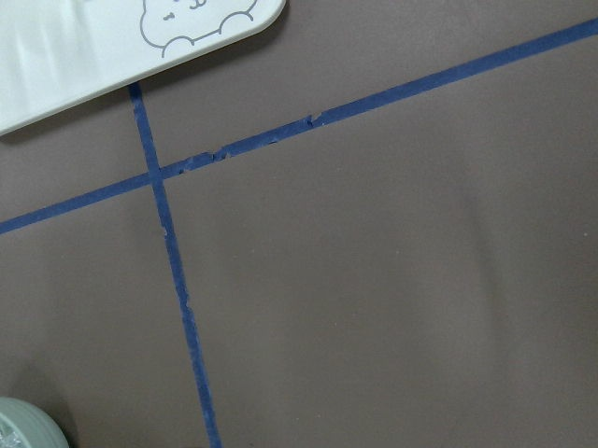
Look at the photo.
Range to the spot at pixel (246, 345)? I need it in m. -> 0.319
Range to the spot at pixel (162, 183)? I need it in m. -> 0.340
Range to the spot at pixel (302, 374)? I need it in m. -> 0.309
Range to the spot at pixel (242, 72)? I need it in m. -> 0.327
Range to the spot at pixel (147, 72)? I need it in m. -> 0.338
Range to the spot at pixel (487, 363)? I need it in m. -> 0.280
